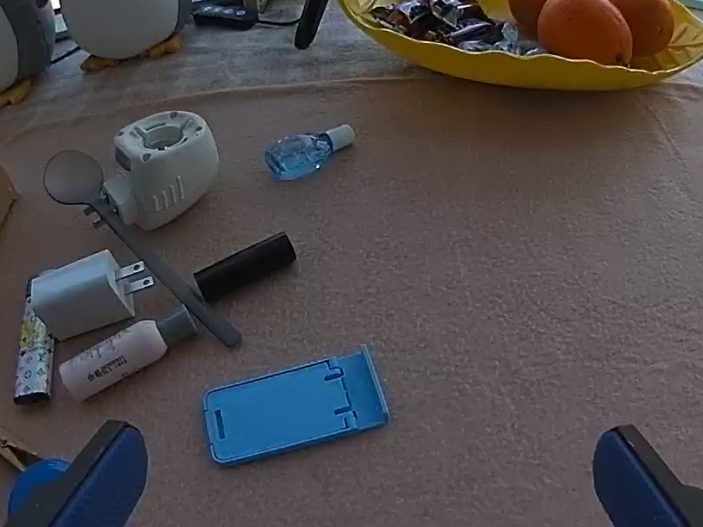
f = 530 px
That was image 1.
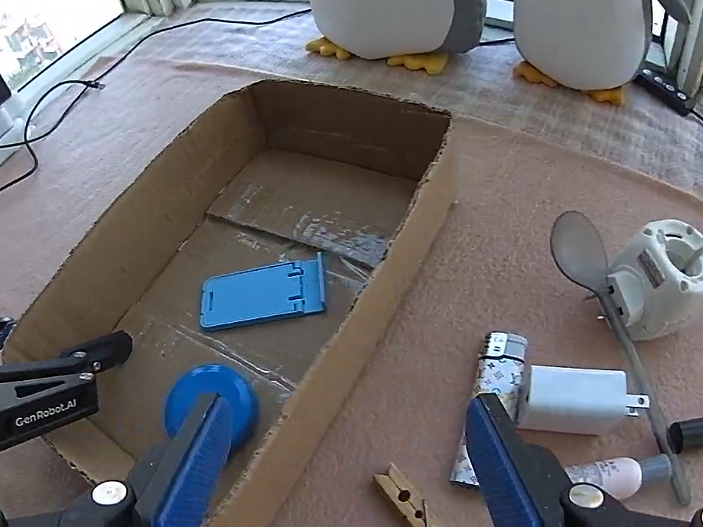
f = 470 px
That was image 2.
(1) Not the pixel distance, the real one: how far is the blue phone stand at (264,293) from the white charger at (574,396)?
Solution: 0.177 m
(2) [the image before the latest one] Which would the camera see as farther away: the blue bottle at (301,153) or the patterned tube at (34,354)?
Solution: the blue bottle
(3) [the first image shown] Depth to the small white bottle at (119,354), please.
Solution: 0.226 m
